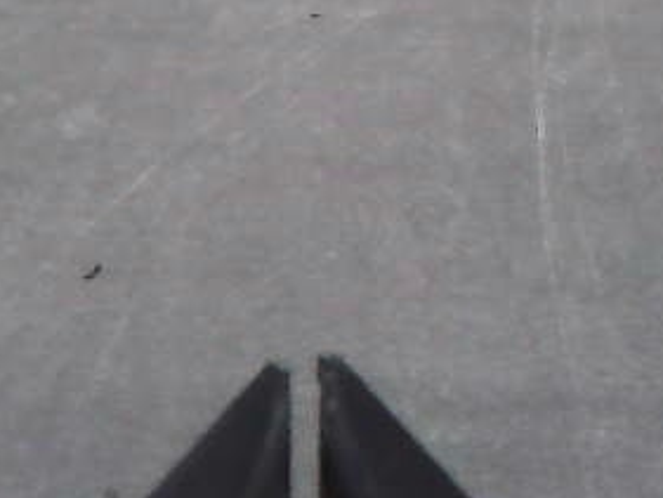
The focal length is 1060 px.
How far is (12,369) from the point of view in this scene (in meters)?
0.281

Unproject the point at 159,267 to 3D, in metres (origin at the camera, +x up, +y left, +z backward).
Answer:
(-0.006, 0.051, -0.314)

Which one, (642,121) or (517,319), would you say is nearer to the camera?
(517,319)

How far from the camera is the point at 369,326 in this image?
0.983 ft

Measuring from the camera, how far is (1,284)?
30.6 cm

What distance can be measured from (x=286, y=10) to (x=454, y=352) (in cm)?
20.8

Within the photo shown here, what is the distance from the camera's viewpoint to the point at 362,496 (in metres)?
0.093

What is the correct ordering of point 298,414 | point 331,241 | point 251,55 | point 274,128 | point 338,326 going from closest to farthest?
1. point 298,414
2. point 338,326
3. point 331,241
4. point 274,128
5. point 251,55

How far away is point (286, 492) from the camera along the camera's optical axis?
103mm

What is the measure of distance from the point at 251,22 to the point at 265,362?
0.197m

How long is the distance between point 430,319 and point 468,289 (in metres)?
0.019

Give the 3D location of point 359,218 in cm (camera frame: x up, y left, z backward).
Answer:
(1.0, -0.9, -33.7)

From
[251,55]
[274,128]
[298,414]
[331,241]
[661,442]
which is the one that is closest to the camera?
[298,414]

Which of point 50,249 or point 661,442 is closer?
point 661,442

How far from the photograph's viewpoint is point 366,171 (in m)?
0.357

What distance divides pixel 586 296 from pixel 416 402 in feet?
0.220

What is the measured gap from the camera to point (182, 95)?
0.390 meters

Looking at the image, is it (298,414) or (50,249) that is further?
(50,249)

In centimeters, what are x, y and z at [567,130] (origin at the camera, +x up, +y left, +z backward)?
(4.2, -8.4, -38.2)

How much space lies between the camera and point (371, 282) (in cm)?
31.4

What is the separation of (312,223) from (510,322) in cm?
7.0

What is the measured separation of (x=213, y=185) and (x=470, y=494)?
0.453ft

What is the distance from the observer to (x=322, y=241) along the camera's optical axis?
32.8 centimetres
